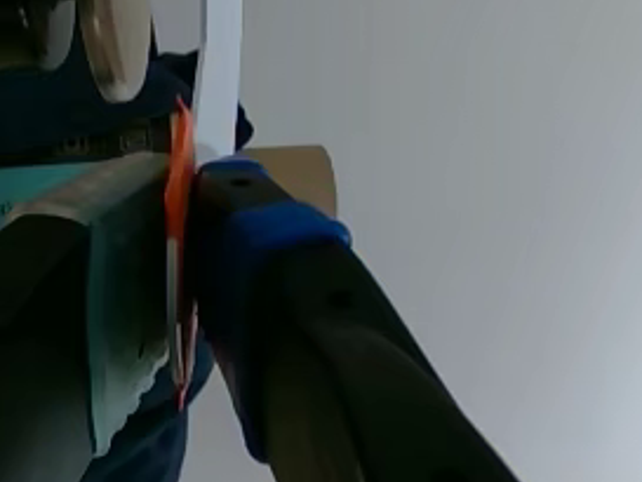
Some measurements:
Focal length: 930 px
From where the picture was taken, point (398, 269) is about 1.28 m away.
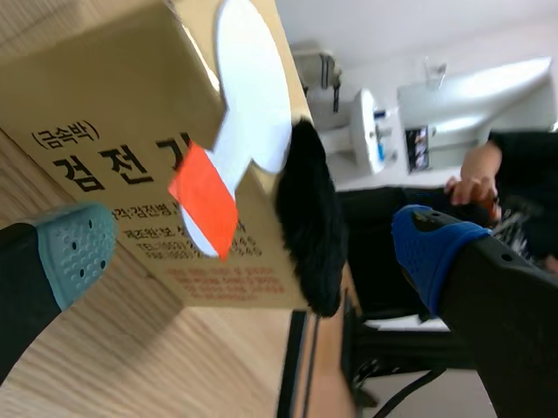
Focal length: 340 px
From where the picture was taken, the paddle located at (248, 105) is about 0.13 m away.
